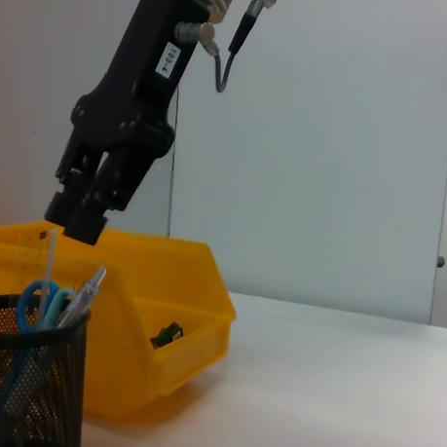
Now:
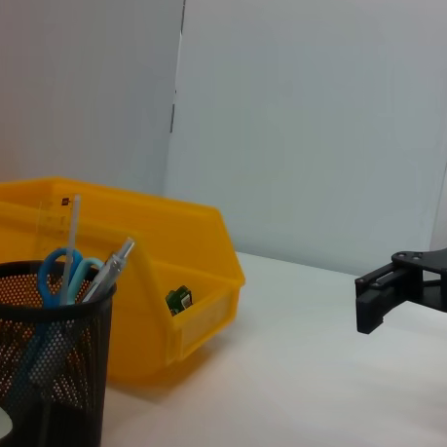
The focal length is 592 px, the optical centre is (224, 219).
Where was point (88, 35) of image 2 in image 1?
[82, 86]
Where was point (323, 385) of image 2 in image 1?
[316, 419]
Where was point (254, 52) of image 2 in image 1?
[248, 97]
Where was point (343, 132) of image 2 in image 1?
[338, 171]
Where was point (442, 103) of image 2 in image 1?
[434, 138]
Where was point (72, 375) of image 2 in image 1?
[44, 405]
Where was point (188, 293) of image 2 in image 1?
[179, 330]
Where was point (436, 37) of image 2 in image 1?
[424, 74]
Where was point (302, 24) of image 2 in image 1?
[293, 69]
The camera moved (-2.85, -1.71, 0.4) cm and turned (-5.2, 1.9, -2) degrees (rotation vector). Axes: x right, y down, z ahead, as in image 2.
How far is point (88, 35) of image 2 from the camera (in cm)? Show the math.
Same point in image 1: (82, 86)
Lens distortion: small
Corrected for the turn = (82, 86) rotated by (5.2, -1.9, 2) degrees = (63, 21)
Parallax in x = 63 - 88 = -25 px
Pixels from centre = 63 - 224 = -161 px
Depth = (focal length * move right - pixels from centre * move ahead) / parallax = (592 * (-2.85) - (-161) * 0.4) / (-25) = (-1687.2 - (-64.4)) / (-25) = -1622.8 / (-25) = 64.9 cm
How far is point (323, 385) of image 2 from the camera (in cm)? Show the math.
Same point in image 1: (316, 419)
Lens distortion: small
Corrected for the turn = (316, 419) rotated by (5.2, -1.9, 2) degrees = (288, 363)
Parallax in x = 288 - 323 = -35 px
Pixels from centre = 288 - 224 = 64 px
Depth = (focal length * move right - pixels from centre * move ahead) / parallax = (592 * (-2.85) - 64 * 0.4) / (-35) = (-1687.2 - 25.6) / (-35) = -1712.8 / (-35) = 48.9 cm
